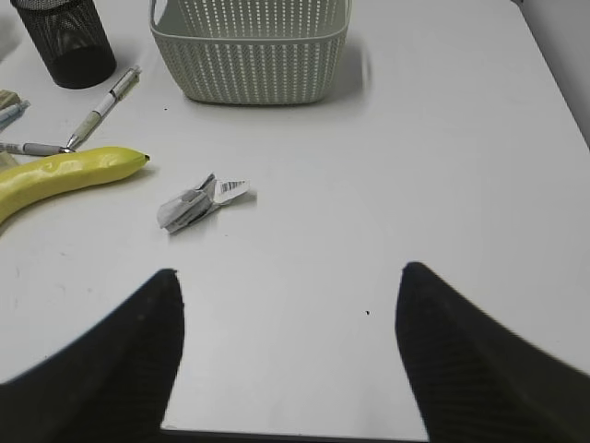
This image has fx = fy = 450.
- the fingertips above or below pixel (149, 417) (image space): above
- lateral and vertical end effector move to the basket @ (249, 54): 1.4 inches to the left / 0.9 inches up
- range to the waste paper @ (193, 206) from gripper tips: 11.5 inches
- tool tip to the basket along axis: 14.7 inches
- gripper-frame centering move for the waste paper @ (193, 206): 3.3 inches to the left / 3.7 inches down
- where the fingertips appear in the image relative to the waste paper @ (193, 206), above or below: below
